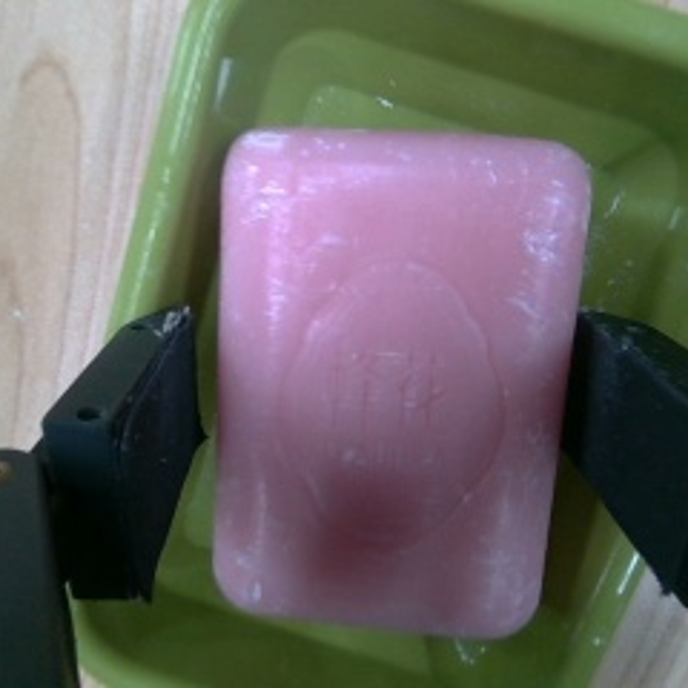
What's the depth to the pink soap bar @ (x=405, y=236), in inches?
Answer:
3.0 in
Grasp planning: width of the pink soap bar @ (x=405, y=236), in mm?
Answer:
45 mm
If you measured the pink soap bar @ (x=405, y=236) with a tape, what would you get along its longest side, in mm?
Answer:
65 mm
